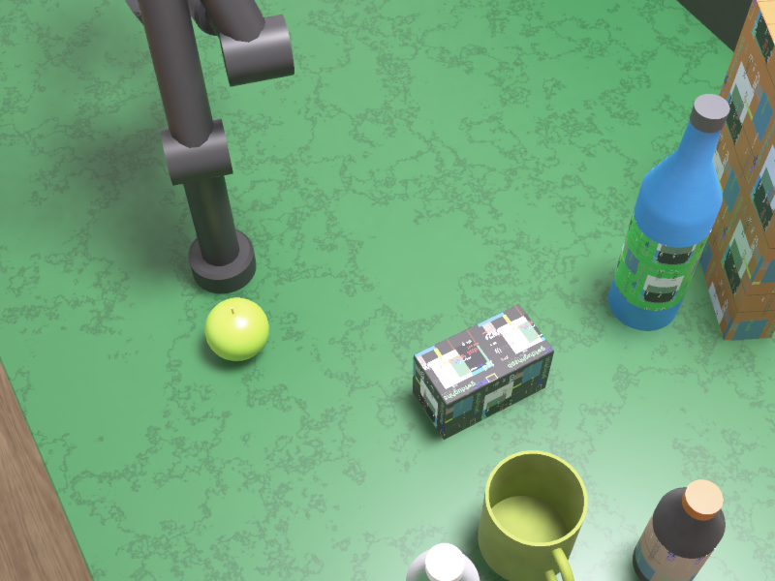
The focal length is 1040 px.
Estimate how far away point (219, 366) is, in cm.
109.4
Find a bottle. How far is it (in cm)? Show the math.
Pixel: (680, 534)
Edge pixels: (651, 518), (712, 551)
Apparent span = sqrt((712 - 651)**2 + (551 - 518)**2) = 69 px
Real span ~ 5.5 cm
Distance = focal length * real span / apparent span = 1040 * 5.5 / 69 = 82.9 cm
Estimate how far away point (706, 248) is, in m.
1.141
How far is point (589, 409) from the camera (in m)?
1.063
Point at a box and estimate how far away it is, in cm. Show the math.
Pixel: (481, 371)
Edge pixels: (420, 402), (544, 338)
Apparent span = sqrt((544 - 420)**2 + (402 - 338)**2) = 140 px
Real span ~ 14.0 cm
Distance = focal length * real span / apparent span = 1040 * 14.0 / 140 = 104.0 cm
